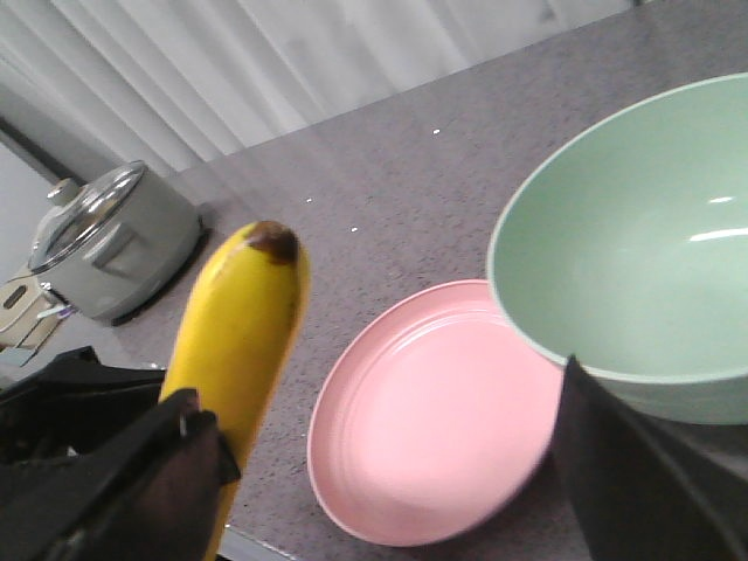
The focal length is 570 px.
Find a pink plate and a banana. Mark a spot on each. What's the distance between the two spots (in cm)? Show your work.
Pink plate: at (435, 415), depth ≈ 40.3 cm
Banana: at (242, 316), depth ≈ 16.9 cm
Difference across the image ≈ 12.2 cm
Depth difference = 40.3 − 16.9 = 23.4 cm
Total distance = √(difference across the image² + depth difference²) = √(12.2² + 23.4²) = 26.4 cm
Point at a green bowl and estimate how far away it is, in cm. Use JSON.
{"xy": [620, 250], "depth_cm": 37.2}
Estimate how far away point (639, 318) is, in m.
0.347
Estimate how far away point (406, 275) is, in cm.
54.7
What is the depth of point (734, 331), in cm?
31.4
